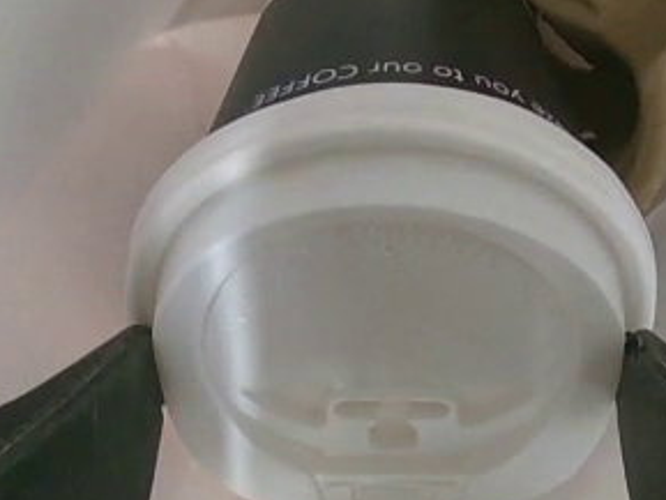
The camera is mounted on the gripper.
Q1. distance pixel <441, 399> and the takeout coffee at <399, 268>
a. 5.6 cm
b. 25.2 cm
c. 11.9 cm
d. 2.6 cm
A1. d

Q2. Range to pixel <323, 420>?
a. 15.4 cm
b. 7.8 cm
A2. a

Q3. Say the depth of pixel <436, 263>.
a. 13.6 cm
b. 52.8 cm
c. 26.8 cm
d. 6.9 cm
A3. a

Q4. I'd like to know the distance between pixel <515, 243> and pixel <323, 379>.
a. 6.3 cm
b. 4.0 cm
c. 9.9 cm
d. 15.7 cm
A4. b

Q5. Does pixel <441, 399> fall at a range of less than 10 cm from the camera?
a. No
b. Yes
A5. a

Q6. What's the distance from my viewpoint to the takeout coffee at <399, 268>?
a. 25.4 cm
b. 13.7 cm
A6. b

Q7. Please tell me the depth of pixel <323, 379> as seen from the camera.
a. 15.0 cm
b. 23.0 cm
A7. a

